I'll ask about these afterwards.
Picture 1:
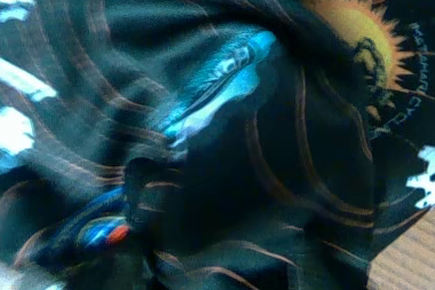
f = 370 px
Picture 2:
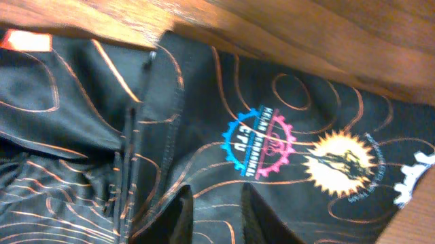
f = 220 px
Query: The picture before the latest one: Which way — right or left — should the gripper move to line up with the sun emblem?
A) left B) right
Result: B)
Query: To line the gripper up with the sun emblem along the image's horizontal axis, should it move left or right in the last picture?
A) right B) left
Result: A)
